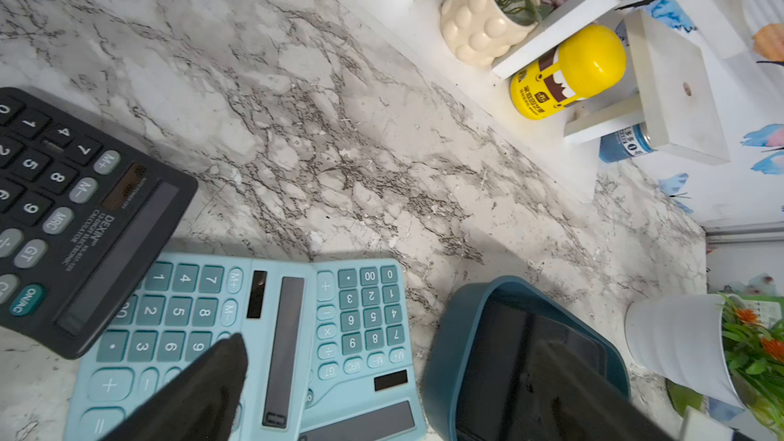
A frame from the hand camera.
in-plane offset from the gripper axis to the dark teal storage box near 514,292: Right: 13 cm / down: 15 cm
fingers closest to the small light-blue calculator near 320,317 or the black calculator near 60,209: The small light-blue calculator
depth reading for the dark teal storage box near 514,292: 32 cm
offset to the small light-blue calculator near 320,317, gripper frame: Left: 6 cm / down: 13 cm / forward: 13 cm
